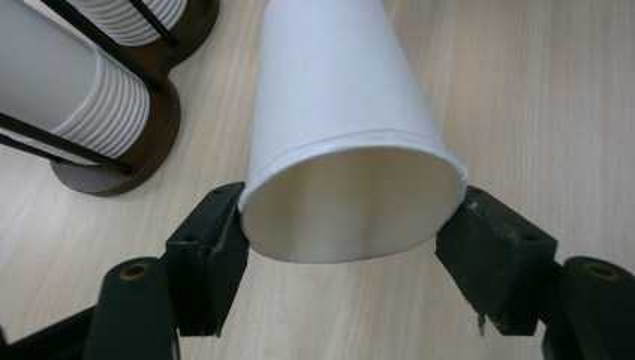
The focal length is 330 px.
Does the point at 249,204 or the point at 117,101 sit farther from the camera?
the point at 117,101
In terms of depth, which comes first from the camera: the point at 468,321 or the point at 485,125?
the point at 468,321
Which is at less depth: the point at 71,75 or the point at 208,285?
the point at 208,285
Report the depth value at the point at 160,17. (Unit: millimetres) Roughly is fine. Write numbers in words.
two hundred thirty-nine millimetres
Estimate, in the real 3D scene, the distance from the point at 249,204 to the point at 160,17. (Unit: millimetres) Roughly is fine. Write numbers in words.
two hundred thirty-two millimetres
